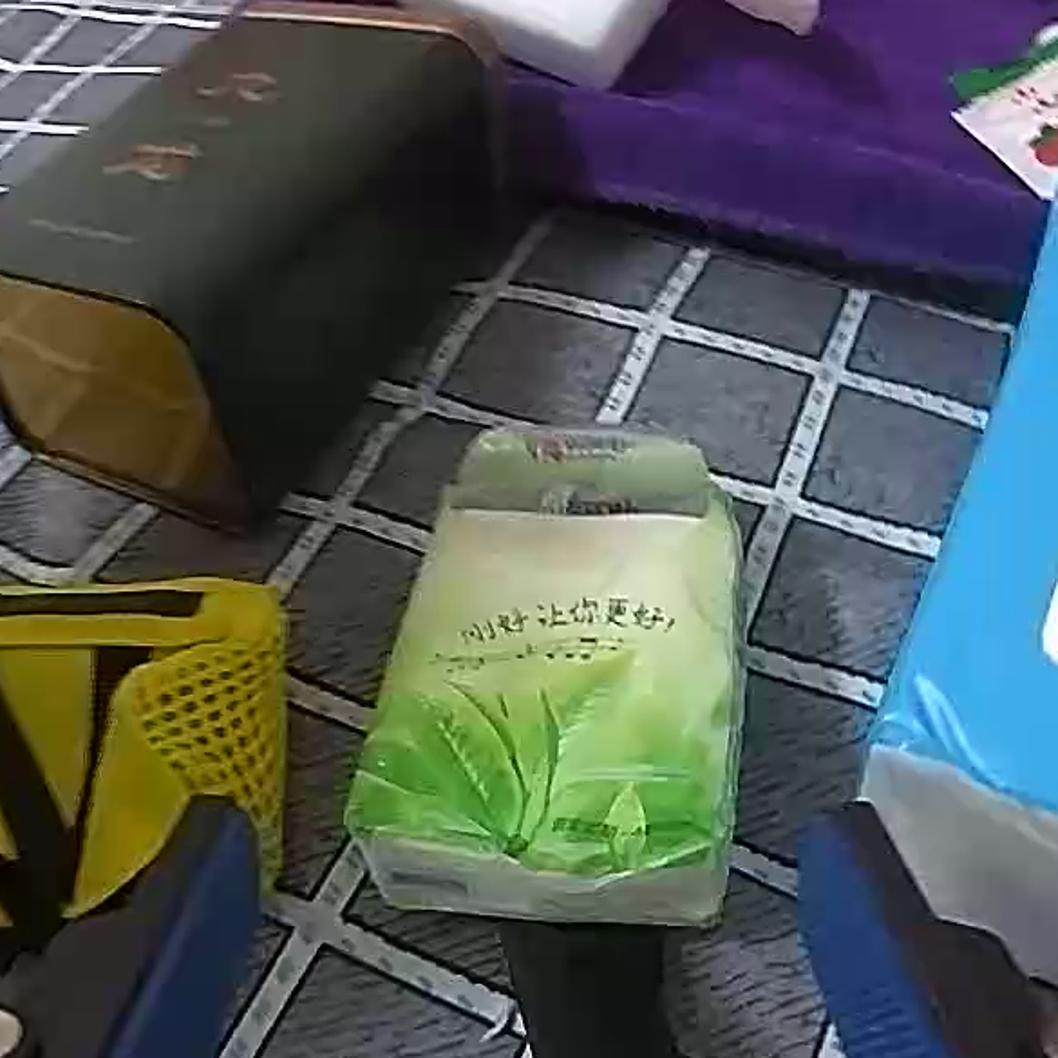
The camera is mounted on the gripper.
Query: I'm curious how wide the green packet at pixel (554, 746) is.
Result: 5.5 cm.
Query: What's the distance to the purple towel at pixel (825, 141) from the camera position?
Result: 24.6 cm.
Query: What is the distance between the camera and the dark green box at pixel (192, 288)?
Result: 18.8 cm.
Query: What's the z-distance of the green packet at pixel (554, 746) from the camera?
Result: 16.2 cm.
